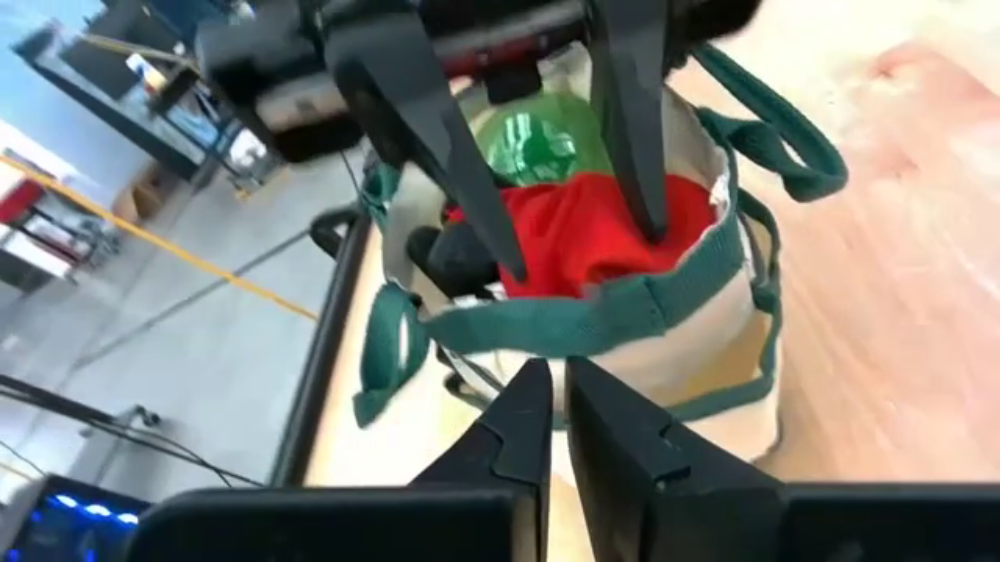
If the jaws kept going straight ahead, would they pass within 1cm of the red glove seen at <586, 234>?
no
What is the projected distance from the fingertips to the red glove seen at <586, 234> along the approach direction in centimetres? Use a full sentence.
Along the tool axis, the red glove seen at <586, 234> sits beyond the tool tip by 4.8cm.
